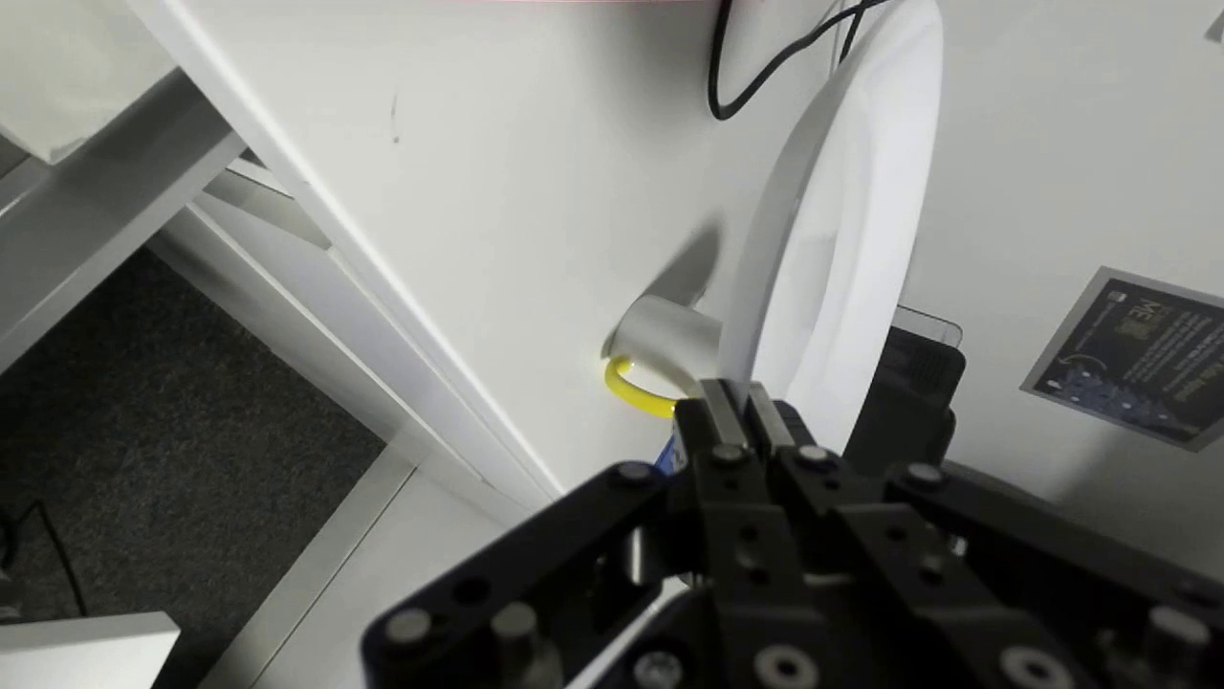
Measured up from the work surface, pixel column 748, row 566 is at 211 mm.
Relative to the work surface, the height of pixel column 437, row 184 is 0 mm.
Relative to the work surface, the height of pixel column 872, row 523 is 223 mm.
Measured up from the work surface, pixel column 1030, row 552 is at 244 mm.
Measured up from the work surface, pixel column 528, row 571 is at 185 mm.
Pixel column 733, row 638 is 215 mm above the work surface.
